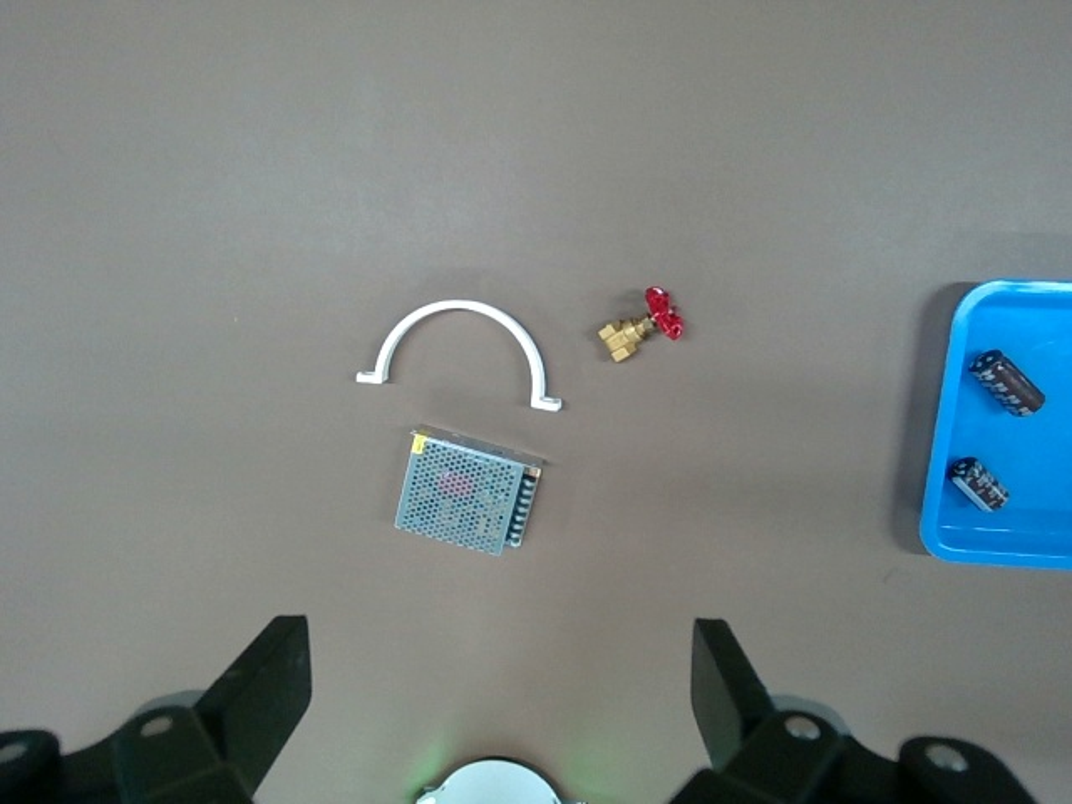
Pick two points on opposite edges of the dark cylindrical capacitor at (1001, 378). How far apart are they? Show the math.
True size ≈ 7.0 cm
Opposite edges: (979, 355), (1034, 411)
Size in the image = √((1034 − 979)² + (411 − 355)²) = 78 px
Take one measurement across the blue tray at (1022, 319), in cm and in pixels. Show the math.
True size ≈ 26.3 cm
Opposite edges: (995, 282), (995, 563)
Size in the image = 563 − 282 = 281 px
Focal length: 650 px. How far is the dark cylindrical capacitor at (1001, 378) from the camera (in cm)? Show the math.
Depth = focal length × true size ÷ size in the image = 650 × 7.0 ÷ 78 = 58.3 cm
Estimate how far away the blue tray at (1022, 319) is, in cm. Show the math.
Depth = focal length × true size ÷ size in the image = 650 × 26.3 ÷ 281 = 60.8 cm
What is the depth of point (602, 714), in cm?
70.2
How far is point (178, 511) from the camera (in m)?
0.695
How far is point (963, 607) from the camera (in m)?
0.650
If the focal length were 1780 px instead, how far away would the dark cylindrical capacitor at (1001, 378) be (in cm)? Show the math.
Depth = focal length × true size ÷ size in the image = 1780 × 7.0 ÷ 78 = 159.7 cm
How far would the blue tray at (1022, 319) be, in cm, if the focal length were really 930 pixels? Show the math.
Depth = focal length × true size ÷ size in the image = 930 × 26.3 ÷ 281 = 87.0 cm
